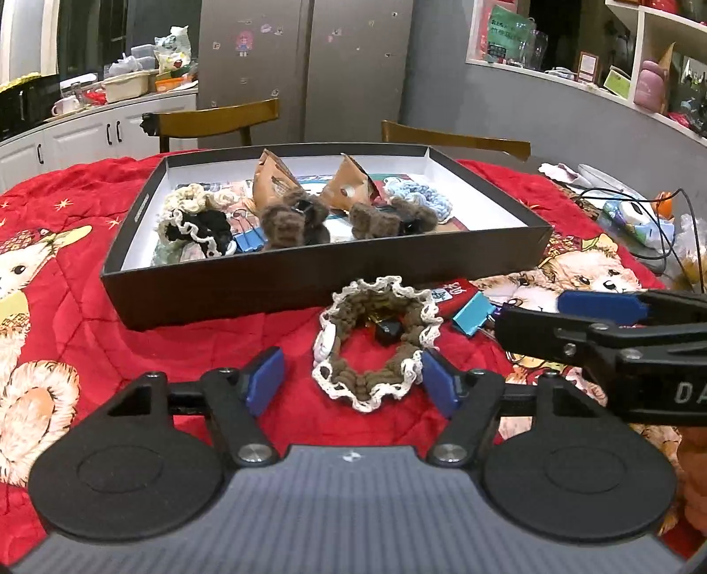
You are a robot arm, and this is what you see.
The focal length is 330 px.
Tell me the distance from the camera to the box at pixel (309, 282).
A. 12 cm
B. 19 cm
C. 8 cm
B.
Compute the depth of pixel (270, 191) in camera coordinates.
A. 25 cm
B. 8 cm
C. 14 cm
A.
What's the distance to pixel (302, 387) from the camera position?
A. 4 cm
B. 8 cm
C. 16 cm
C.
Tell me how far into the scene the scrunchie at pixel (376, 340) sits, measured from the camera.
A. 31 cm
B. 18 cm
B.
